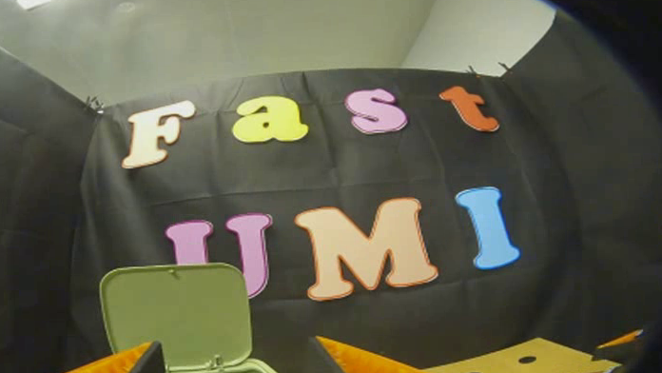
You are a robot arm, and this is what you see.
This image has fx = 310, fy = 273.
- further back: point x=353, y=213 or point x=228, y=83: point x=228, y=83
- point x=187, y=101 z distance from camera (meters): 0.972
- depth at point x=161, y=296 (meters): 0.303
- viewer distance to point x=287, y=170 (meters): 0.843
- estimated depth of point x=409, y=40 (meters): 1.821
- camera-to-point x=366, y=15 distance (meters): 1.664
- point x=366, y=15 to point x=228, y=83 dist (meters): 1.232
